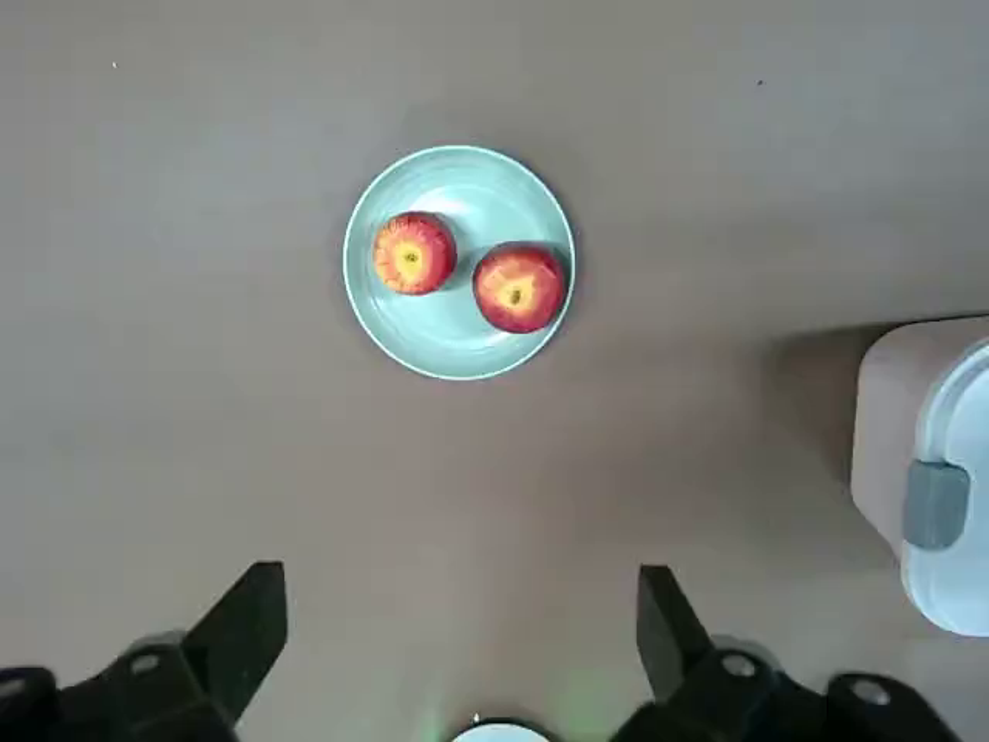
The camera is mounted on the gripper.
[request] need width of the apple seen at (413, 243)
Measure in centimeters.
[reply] My estimate is 6.4 cm.
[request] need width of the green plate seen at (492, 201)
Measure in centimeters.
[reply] My estimate is 20.0 cm.
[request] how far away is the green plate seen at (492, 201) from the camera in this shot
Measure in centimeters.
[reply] Depth: 51.5 cm.
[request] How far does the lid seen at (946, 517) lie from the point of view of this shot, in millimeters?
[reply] 406 mm from the camera.
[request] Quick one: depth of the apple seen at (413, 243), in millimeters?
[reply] Somewhere near 471 mm.
